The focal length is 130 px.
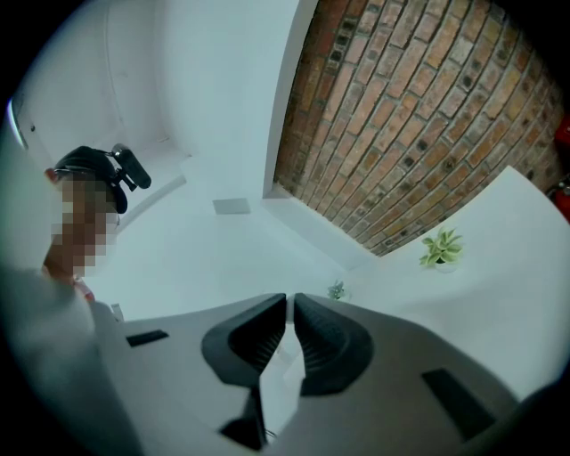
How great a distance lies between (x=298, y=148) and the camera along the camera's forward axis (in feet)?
1.987

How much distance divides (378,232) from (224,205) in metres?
0.900

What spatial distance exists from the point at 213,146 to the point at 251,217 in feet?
1.780

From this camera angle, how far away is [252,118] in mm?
464

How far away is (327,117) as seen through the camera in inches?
17.22

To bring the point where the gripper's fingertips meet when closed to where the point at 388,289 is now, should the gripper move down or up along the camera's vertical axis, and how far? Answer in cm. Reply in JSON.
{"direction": "down", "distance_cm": 13.4}

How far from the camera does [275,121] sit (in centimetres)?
46.1

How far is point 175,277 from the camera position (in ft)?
1.946

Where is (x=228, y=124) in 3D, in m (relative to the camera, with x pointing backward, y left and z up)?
(-0.547, 0.306, 0.517)

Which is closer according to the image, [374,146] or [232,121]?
[374,146]

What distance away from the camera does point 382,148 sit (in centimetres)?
39.7

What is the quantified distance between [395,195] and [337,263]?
0.434 m

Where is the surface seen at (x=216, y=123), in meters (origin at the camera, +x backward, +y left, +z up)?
(-0.581, 0.398, 0.571)

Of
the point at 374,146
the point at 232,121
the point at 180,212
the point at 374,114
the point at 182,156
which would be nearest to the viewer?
the point at 374,114

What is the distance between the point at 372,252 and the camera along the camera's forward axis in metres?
0.732

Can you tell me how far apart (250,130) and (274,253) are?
0.663m

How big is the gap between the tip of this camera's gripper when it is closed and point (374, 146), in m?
0.570

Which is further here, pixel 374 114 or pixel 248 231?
pixel 248 231

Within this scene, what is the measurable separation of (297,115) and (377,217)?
1.975ft

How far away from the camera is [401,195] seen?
45.3cm

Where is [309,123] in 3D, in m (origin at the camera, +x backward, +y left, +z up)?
(-0.494, -0.087, 0.447)

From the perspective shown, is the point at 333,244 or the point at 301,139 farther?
the point at 333,244

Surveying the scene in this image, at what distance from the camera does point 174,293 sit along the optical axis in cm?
54.9

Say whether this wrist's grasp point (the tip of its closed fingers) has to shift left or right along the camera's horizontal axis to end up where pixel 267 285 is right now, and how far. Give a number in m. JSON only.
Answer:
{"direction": "left", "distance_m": 0.111}

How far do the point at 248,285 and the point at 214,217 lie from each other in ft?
1.635

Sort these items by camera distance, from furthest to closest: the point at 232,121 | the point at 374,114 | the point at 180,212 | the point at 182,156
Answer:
the point at 182,156 → the point at 180,212 → the point at 232,121 → the point at 374,114

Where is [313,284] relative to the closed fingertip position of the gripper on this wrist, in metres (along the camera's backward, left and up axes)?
(-0.642, -0.152, -0.285)
